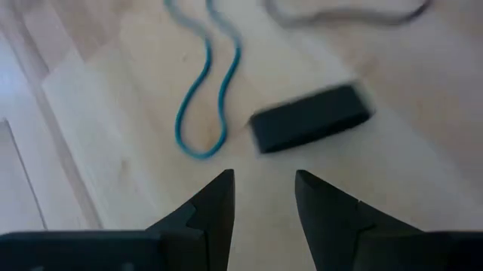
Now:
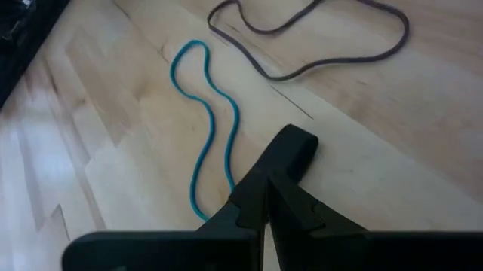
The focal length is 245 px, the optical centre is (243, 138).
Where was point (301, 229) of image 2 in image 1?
on the gripper
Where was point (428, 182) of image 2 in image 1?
[413, 145]
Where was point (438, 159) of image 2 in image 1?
[427, 126]
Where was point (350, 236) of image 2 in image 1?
on the gripper
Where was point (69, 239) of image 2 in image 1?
[21, 158]
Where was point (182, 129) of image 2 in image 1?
[171, 57]
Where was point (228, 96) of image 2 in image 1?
[229, 29]
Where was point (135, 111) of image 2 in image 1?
[113, 25]
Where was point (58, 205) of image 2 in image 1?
[5, 120]
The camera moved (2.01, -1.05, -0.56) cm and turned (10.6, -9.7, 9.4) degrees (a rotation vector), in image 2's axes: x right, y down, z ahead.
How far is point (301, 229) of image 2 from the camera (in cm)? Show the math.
Same point in image 1: it moves with the camera, so can't triangulate
Estimated depth ≈ 6.1 cm
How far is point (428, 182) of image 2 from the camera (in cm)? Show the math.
Same point in image 1: (413, 145)
Lens distortion: small
Corrected for the turn = (413, 145) rotated by (-10.6, 9.7, -9.4) degrees = (489, 159)
Parallax in x = 489 - 428 = 61 px
Pixels from centre = 489 - 243 = 246 px
Depth = (focal length × move right - pixels from centre × move ahead) / parallax = (245 × 2.01 - 246 × (-0.56)) / 61 = (492.45 - (-137.76)) / 61 = 630.21 / 61 = 10.3 cm
